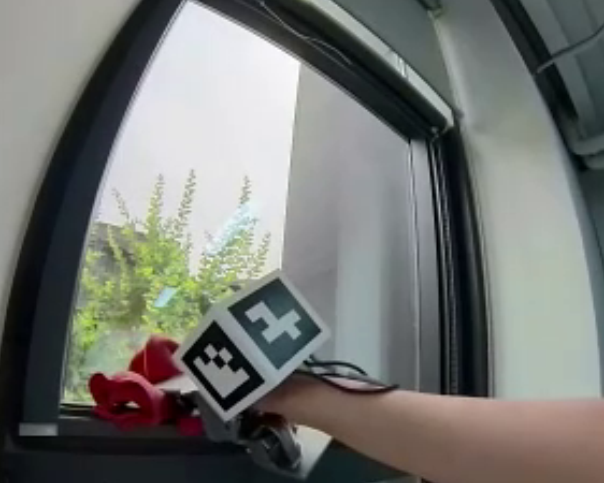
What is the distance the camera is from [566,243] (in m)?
0.556

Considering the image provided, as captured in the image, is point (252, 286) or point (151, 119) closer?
point (252, 286)

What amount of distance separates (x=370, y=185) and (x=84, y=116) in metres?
0.619

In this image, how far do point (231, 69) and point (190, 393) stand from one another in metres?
0.584

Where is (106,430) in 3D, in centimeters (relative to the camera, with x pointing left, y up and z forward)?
(17.2, -14.8, 22.0)

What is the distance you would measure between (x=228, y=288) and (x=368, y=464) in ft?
1.102

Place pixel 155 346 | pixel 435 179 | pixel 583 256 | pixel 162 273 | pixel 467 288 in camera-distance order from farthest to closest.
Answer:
pixel 435 179 > pixel 467 288 > pixel 583 256 > pixel 162 273 > pixel 155 346

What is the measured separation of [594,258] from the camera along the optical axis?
531 millimetres

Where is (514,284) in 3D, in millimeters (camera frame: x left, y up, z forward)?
(-449, -66, 614)

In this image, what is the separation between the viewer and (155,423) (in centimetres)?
24.1

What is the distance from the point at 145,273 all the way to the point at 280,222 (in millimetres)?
253

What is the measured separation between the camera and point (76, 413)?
0.748 feet

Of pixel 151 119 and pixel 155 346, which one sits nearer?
pixel 155 346

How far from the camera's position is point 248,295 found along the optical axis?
0.689 feet

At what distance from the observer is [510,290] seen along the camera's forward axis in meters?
0.615

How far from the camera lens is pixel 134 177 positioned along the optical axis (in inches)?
17.08

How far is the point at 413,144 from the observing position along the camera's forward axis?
909mm

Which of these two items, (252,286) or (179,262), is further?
(179,262)

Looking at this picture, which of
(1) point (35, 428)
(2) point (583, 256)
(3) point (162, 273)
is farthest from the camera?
(2) point (583, 256)

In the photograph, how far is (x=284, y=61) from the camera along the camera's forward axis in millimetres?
725

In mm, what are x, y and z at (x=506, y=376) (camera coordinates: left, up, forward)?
(-419, -249, 546)

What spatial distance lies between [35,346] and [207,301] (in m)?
0.244

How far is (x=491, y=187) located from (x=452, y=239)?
17.4 cm
